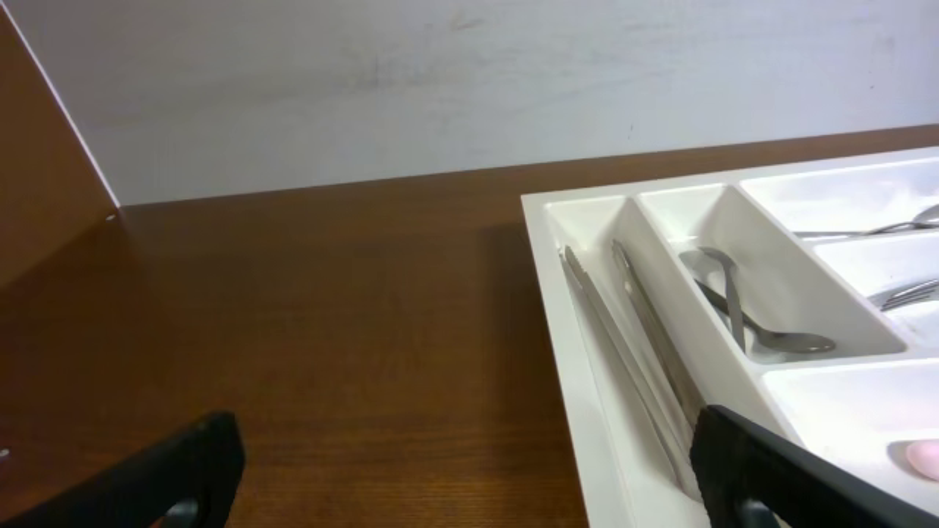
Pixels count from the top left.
The separation between the fingertips and the fork seen at (917, 292) measures 0.374 metres.
The separation between the fingertips and the spoon seen at (787, 342) measures 0.292 metres.
